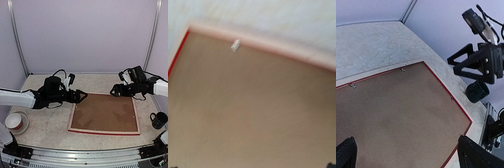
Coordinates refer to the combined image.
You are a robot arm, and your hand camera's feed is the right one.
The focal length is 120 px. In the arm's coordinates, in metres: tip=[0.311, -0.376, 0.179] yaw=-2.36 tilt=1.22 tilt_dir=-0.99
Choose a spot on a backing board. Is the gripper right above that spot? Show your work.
Backing board: at (390, 112)
Spot straight below the gripper: (366, 159)
Offset right in the image ≈ 0.045 m
Offset up in the image ≈ 0.118 m
Image right, in the arm's axes = (cos(yaw), sin(yaw)) = (cos(-2.36), sin(-2.36)) = (-0.710, -0.704)
Image up, in the arm's axes = (-sin(yaw), cos(yaw)) = (0.704, -0.710)
Move = offset right × image right + offset up × image up = 0.045 × (-0.710, -0.704) + 0.118 × (0.704, -0.710) = (0.051, -0.115) m
Goal = tip + move = (0.311, -0.376) + (0.051, -0.115) = (0.362, -0.491) m
Distance to move = √(0.051² + (-0.115)²) = 0.126 m
Lined up (within 0.02 m)? 0.126 ≥ 0.02, so no
